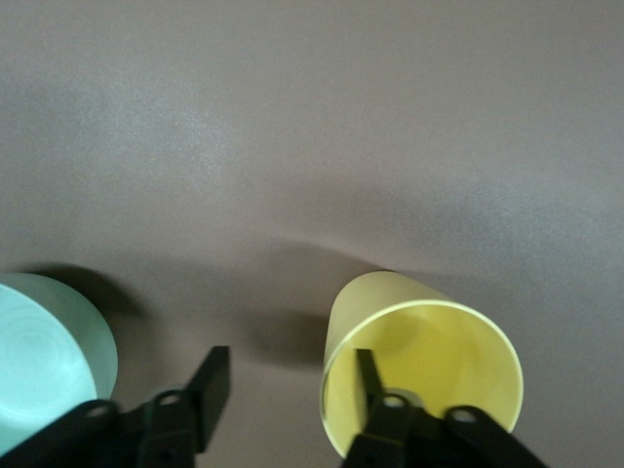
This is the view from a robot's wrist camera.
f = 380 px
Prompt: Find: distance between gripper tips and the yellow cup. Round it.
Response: ~0.08 metres

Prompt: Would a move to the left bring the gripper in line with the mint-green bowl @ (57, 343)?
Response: Yep

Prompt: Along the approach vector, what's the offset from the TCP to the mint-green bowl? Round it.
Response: ~0.05 metres

